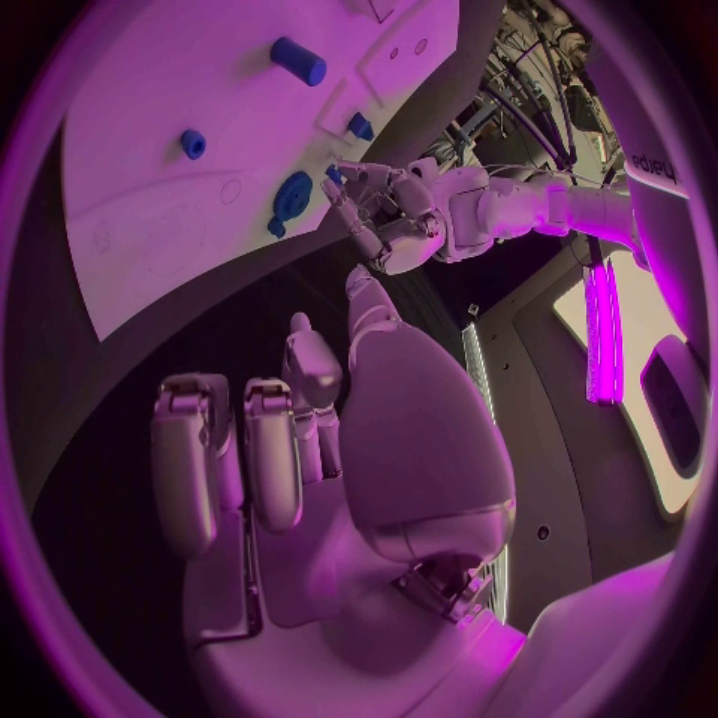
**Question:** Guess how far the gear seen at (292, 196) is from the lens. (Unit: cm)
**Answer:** 21.8

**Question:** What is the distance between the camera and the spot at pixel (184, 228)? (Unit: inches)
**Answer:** 5.0

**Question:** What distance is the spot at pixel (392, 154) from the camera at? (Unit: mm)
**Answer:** 390

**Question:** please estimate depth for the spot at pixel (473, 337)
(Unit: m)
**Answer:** 2.922

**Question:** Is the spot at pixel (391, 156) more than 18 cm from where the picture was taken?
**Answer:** yes

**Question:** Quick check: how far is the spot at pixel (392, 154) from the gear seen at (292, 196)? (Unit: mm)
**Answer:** 335

